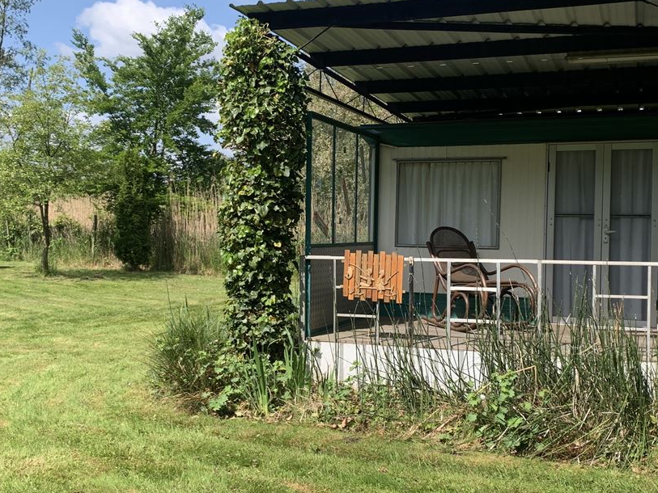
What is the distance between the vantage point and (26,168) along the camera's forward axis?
46.3 ft

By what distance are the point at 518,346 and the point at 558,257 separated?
11.6 feet

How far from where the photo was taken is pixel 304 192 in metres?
5.92

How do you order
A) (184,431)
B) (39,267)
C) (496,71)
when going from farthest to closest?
(39,267) → (496,71) → (184,431)

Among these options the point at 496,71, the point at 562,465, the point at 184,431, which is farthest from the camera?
the point at 496,71

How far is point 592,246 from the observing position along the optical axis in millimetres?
7353

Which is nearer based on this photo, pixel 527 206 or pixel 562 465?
pixel 562 465

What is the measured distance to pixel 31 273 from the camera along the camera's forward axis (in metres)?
15.2

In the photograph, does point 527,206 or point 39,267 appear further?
point 39,267

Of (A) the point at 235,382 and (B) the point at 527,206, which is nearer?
(A) the point at 235,382

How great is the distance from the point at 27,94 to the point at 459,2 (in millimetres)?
11787

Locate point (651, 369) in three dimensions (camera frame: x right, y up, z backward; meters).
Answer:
(1.97, -0.75, -4.06)

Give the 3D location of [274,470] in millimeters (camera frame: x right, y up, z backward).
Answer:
(-307, -1274, -3771)

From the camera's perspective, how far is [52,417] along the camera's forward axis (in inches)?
192

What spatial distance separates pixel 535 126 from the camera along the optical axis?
7.36 meters

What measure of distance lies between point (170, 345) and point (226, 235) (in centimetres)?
105

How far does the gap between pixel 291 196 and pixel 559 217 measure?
360cm

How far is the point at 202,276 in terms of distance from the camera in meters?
15.9

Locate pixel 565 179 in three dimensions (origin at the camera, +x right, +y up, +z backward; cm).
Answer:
(264, 75, -749)

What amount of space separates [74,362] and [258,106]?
3404mm

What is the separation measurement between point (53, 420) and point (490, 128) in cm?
534

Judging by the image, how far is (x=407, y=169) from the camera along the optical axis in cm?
815

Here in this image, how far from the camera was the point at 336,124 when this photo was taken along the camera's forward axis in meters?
6.97
